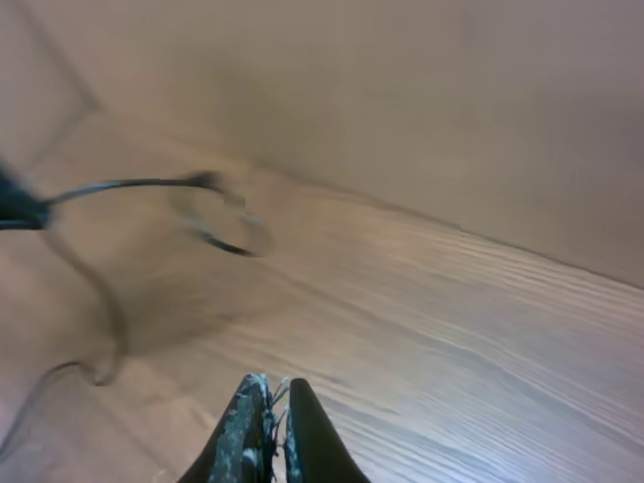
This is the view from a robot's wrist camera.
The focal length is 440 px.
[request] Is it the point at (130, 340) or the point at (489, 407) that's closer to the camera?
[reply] The point at (489, 407).
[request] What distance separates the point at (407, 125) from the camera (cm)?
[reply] 51.1 centimeters.
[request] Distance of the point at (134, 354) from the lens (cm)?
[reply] 60.2 centimeters.
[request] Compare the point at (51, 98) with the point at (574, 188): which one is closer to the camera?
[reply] The point at (574, 188).
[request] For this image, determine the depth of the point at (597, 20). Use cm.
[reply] 32.8 centimeters.
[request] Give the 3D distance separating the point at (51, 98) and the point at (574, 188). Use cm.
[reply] 100.1 centimeters.
